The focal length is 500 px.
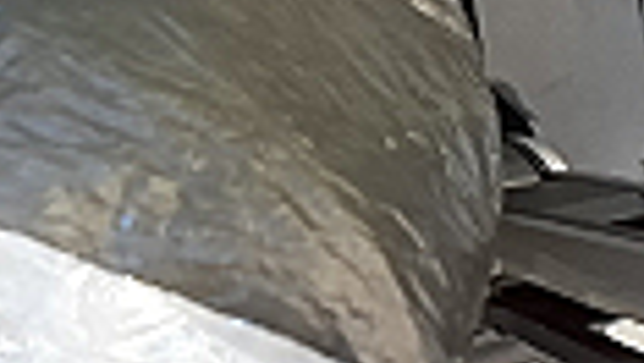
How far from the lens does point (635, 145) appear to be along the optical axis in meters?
0.56

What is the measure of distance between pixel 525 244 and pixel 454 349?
0.12 meters

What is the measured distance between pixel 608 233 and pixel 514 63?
1.069 ft

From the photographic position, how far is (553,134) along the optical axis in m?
0.53

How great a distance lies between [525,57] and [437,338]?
0.45m

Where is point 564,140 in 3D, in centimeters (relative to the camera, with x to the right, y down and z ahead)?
(24.9, -4.3, 52.9)

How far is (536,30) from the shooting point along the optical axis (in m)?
0.52

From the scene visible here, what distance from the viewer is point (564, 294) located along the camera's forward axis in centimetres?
24.2

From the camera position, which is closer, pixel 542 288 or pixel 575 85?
pixel 542 288

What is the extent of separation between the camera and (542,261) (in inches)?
9.60

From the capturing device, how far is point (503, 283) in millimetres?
257

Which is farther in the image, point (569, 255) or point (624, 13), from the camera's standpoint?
point (624, 13)

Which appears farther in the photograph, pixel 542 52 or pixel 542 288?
pixel 542 52

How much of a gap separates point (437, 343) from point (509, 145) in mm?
323

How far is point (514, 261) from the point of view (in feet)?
0.82

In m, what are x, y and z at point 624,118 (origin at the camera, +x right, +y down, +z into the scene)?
(0.326, -0.069, 0.558)

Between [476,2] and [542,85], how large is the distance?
0.11 metres

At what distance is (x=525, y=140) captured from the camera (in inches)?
17.22

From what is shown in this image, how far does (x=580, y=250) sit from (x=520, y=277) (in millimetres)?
33

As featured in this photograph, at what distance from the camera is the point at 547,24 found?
524mm

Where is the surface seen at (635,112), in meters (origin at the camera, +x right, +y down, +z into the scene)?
(0.341, -0.076, 0.564)
